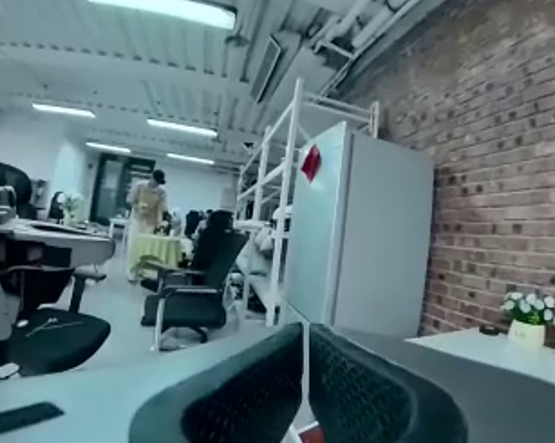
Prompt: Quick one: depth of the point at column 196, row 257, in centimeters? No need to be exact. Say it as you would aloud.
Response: two hundred twelve centimetres

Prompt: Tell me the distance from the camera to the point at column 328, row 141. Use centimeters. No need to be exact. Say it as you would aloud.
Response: one hundred sixteen centimetres

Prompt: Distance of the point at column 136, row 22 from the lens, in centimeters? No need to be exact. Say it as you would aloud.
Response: two hundred thirty-two centimetres

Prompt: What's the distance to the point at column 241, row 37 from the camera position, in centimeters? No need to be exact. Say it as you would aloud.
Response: one hundred ninety-two centimetres

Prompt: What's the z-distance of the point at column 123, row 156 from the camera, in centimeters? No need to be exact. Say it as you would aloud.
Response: four hundred sixty-two centimetres

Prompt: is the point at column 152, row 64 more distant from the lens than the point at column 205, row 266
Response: yes

